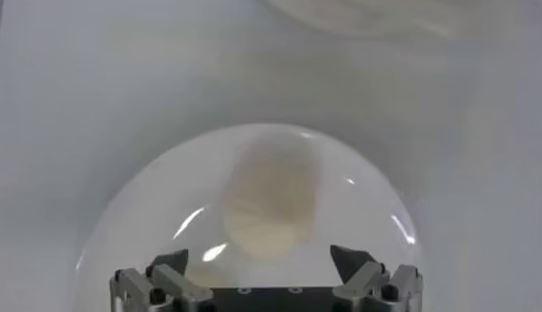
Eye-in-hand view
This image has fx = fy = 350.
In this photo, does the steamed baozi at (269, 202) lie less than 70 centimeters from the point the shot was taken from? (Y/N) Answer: Y
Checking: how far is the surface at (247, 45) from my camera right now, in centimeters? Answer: About 31.7 centimeters from the camera.
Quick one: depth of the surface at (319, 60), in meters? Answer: Somewhere near 0.338 meters.
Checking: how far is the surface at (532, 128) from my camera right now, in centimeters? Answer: About 41.6 centimeters.
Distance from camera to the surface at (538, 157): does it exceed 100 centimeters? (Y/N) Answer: N
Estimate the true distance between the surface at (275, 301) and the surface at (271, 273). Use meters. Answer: About 0.174 meters apart.
